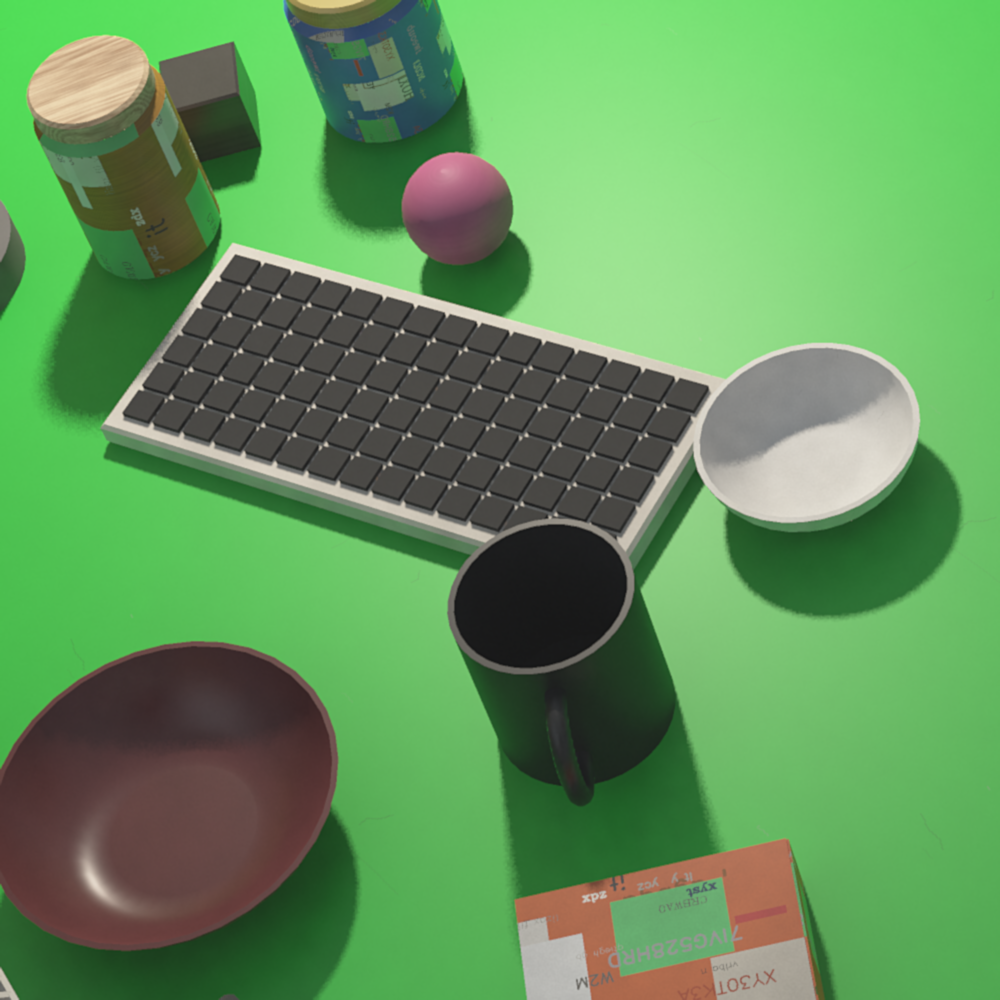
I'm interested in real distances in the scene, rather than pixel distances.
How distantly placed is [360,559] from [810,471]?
8.75 inches

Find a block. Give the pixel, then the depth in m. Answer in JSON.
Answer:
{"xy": [214, 100], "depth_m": 1.951}

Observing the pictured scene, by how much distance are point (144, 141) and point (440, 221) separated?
0.16m

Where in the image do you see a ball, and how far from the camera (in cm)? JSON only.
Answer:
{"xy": [457, 208], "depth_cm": 184.9}

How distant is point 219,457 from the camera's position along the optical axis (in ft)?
6.01

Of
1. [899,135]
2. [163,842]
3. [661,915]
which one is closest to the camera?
[661,915]

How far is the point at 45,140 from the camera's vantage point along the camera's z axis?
187.4 centimetres

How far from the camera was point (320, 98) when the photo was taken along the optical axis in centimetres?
195.4

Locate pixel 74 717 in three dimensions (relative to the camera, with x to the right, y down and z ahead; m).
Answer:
(-0.200, 0.102, 1.734)

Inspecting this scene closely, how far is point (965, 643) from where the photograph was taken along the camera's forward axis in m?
1.67

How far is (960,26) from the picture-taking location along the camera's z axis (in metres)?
1.91

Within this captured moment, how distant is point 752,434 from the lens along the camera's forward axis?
1764mm

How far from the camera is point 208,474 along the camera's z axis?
184.5 centimetres

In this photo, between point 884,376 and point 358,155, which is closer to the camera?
point 884,376

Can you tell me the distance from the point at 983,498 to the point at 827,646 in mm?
106

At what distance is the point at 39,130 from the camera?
1.88 metres

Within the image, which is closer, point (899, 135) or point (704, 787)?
point (704, 787)

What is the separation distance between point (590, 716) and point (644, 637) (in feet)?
0.14

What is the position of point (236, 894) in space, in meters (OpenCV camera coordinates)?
(-0.119, 0.179, 1.675)
